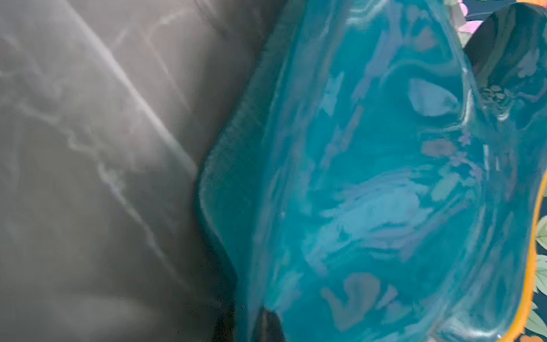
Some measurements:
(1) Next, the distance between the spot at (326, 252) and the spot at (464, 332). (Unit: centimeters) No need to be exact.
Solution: Approx. 12 centimeters.
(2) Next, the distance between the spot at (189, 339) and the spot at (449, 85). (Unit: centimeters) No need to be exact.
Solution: Approx. 13 centimeters.
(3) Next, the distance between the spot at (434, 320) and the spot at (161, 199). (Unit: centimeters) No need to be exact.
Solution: Approx. 11 centimeters.
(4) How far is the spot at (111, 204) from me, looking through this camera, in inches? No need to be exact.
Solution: Approx. 3 inches.
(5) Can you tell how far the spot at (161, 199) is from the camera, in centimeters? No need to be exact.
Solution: Approx. 9 centimeters.
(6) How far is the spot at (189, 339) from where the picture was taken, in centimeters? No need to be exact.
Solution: Approx. 10 centimeters.
